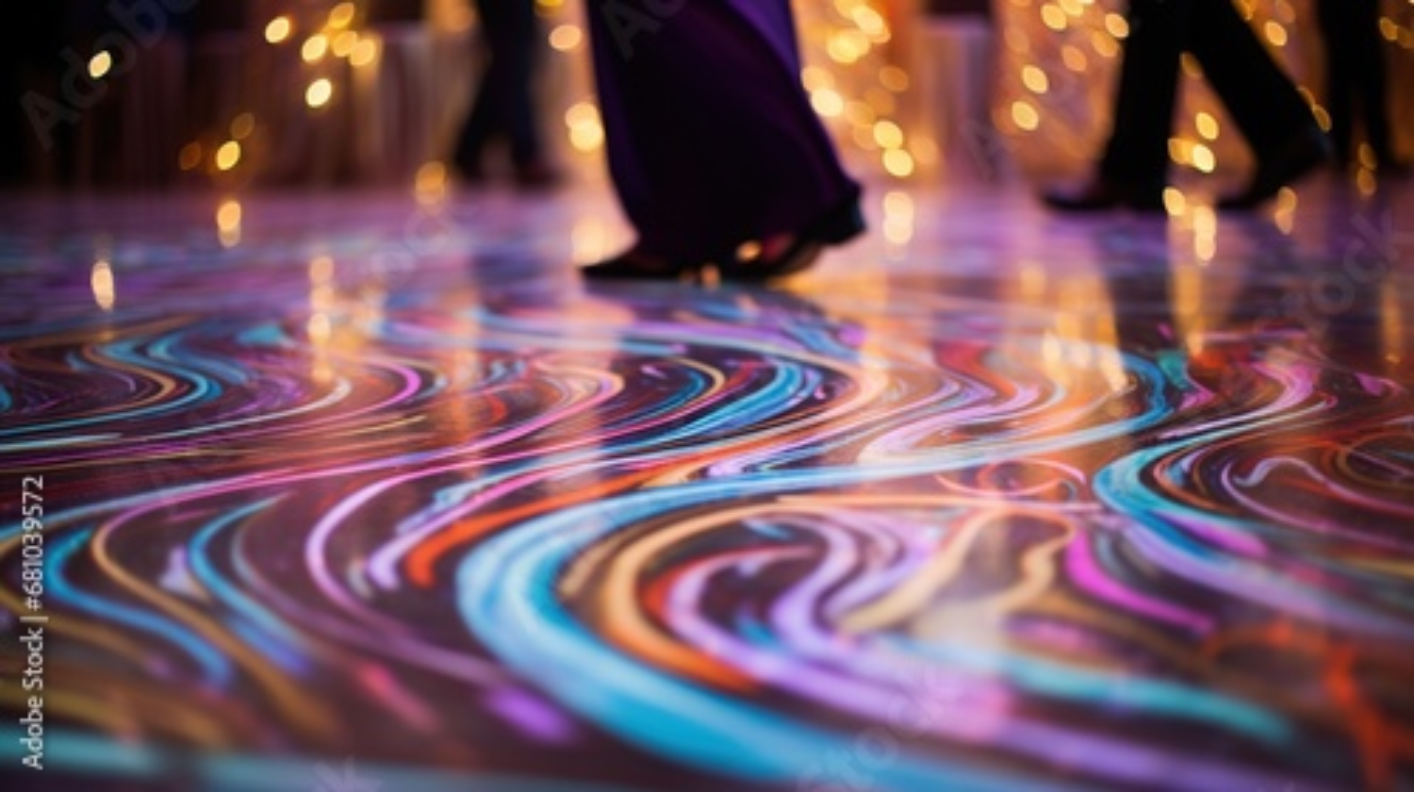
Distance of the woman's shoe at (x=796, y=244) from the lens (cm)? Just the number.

374.9

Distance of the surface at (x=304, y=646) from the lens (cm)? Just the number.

206.0

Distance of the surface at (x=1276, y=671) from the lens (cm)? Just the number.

202.1

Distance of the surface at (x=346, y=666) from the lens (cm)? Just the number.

203.4

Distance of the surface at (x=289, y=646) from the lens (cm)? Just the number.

206.1

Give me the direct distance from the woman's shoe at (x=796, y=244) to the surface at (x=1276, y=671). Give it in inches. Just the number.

71.3

